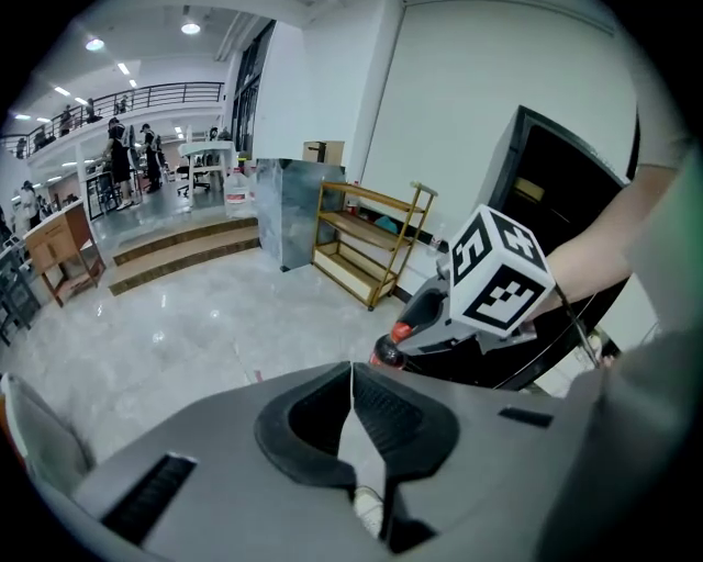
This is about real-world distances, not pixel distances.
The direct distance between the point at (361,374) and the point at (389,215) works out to 53 inches.
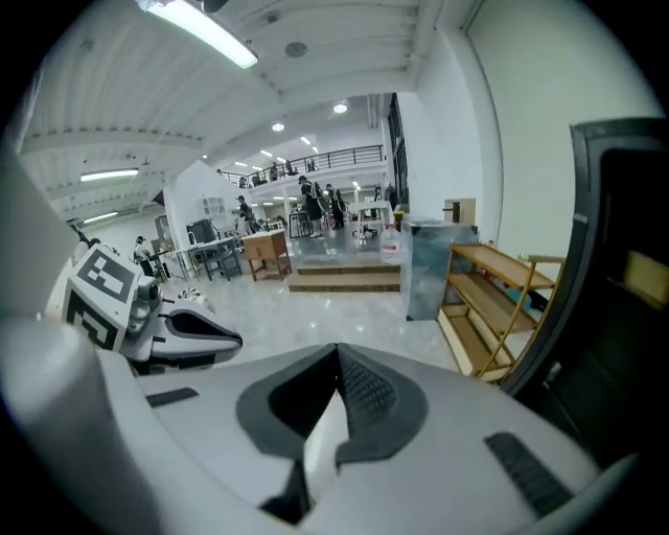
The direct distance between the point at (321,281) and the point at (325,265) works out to 14 inches.
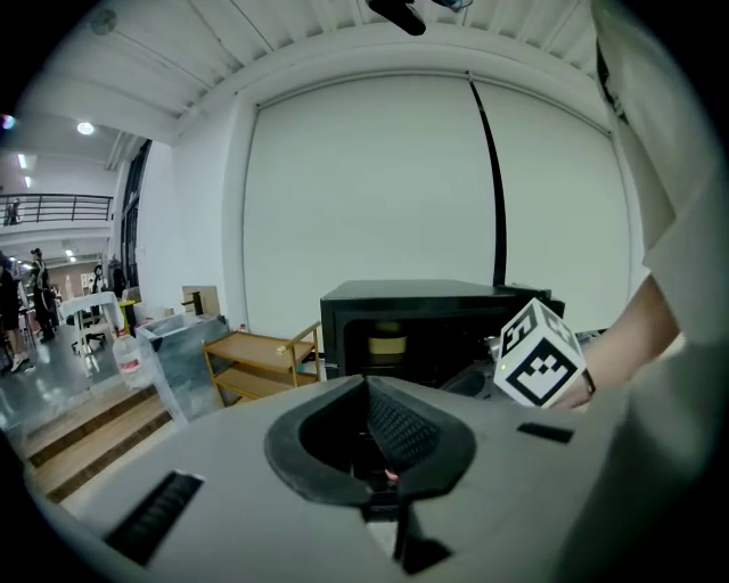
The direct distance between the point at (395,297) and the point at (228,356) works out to 39 inches.
